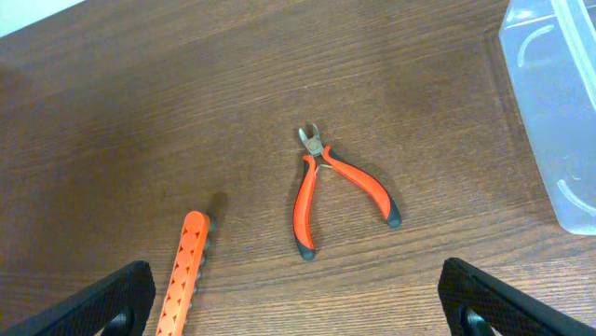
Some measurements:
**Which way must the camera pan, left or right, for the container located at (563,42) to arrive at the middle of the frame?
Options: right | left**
right

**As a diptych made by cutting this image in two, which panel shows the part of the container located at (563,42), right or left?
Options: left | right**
right

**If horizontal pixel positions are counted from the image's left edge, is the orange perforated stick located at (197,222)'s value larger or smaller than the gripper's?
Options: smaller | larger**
smaller

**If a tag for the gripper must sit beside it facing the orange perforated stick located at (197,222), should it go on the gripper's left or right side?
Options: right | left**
left

